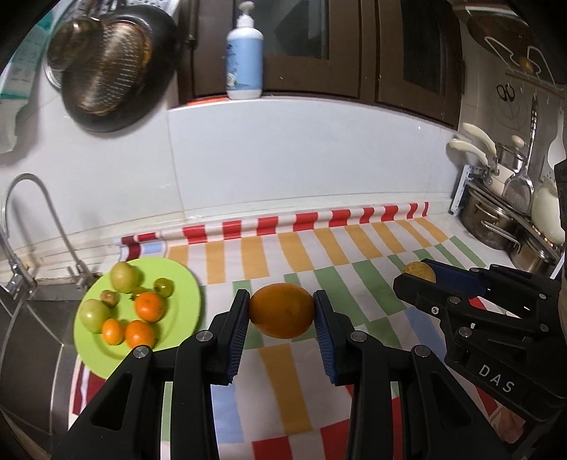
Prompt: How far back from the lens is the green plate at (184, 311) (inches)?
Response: 9.9 in.

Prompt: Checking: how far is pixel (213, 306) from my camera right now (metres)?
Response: 0.278 m.

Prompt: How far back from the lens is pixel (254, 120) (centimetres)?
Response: 30.9 cm.

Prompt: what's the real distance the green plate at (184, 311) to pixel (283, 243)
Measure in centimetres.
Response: 21.0 cm.

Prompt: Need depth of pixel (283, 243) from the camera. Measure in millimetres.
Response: 393 mm.

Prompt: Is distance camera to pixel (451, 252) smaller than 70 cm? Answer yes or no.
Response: Yes.

